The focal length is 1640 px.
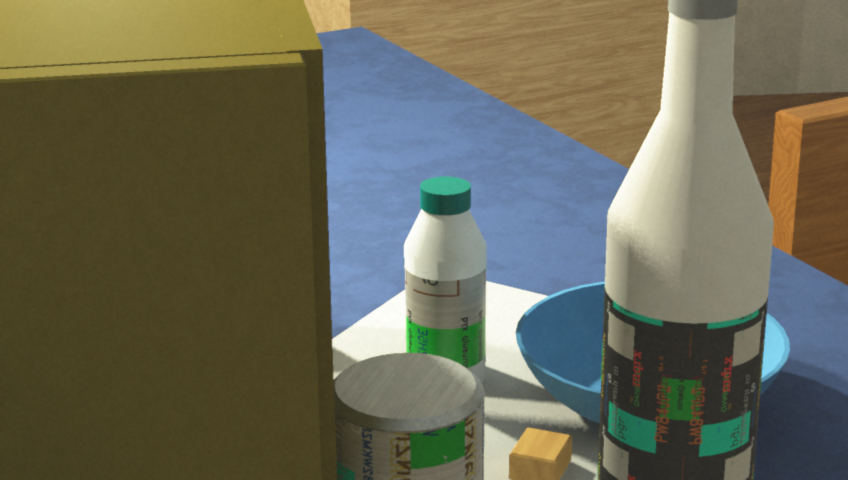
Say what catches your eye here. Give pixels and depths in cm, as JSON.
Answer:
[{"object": "block", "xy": [540, 455], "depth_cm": 88.8}]

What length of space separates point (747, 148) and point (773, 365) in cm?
277.4

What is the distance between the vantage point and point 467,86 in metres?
1.557

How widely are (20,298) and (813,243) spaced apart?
1.551 metres

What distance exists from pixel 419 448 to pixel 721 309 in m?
0.149

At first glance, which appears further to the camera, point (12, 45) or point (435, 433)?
point (435, 433)

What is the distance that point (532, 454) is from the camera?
0.889 metres

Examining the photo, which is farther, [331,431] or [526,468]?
[526,468]

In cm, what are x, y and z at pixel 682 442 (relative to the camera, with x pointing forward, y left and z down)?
(76.1, -12.0, 9.4)

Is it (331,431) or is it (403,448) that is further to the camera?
(403,448)

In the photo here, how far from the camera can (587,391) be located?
2.951ft

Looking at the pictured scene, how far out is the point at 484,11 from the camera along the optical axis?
2.752 metres

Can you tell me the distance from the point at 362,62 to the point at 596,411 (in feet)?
2.583

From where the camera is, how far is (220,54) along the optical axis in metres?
0.584

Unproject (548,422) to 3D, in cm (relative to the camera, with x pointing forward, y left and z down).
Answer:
(95.6, -7.3, 10.6)

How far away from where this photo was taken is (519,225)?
4.060 feet

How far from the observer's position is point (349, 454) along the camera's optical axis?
75.2 centimetres

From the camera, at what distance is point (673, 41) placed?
2.357 feet
